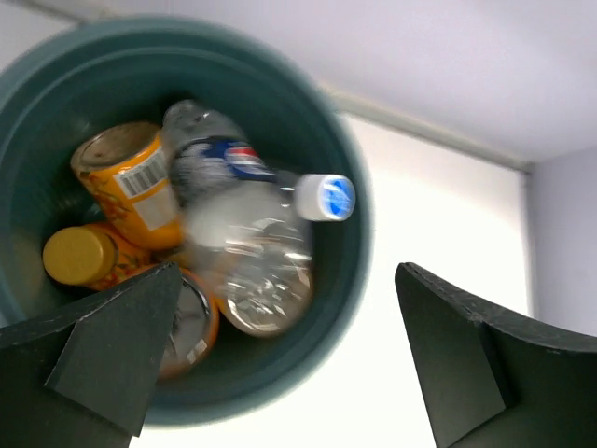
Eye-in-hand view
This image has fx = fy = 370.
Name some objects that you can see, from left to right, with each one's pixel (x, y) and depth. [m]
green plastic bin: [80, 83]; 0.192 m
orange bottle: [94, 256]; 0.232 m
orange can: [124, 167]; 0.224 m
orange can: [195, 326]; 0.211 m
clear plastic bottle: [206, 150]; 0.241 m
clear plastic bottle: [250, 241]; 0.243 m

